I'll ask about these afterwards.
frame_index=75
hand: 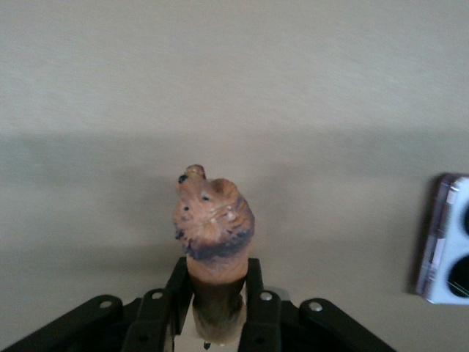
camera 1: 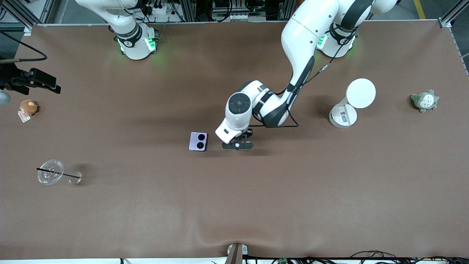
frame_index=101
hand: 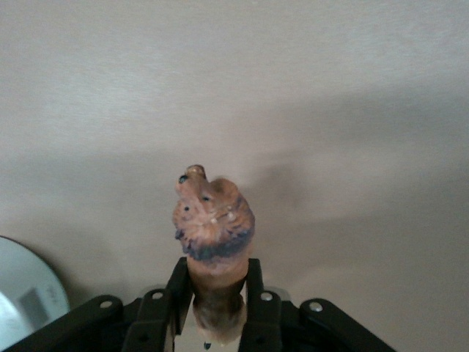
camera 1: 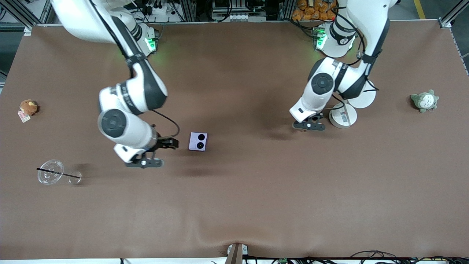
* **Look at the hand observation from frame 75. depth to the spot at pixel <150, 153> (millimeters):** 172
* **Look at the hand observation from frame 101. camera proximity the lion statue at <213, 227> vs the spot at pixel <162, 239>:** lion statue at <213, 227>
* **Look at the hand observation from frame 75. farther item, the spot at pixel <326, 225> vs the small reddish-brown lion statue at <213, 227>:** spot at pixel <326, 225>
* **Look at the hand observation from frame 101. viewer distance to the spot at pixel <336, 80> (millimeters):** 165
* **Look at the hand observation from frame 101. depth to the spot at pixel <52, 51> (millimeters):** 173
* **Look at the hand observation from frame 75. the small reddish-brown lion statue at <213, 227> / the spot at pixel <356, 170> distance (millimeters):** 117
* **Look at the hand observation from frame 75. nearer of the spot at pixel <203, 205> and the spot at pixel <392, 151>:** spot at pixel <203, 205>
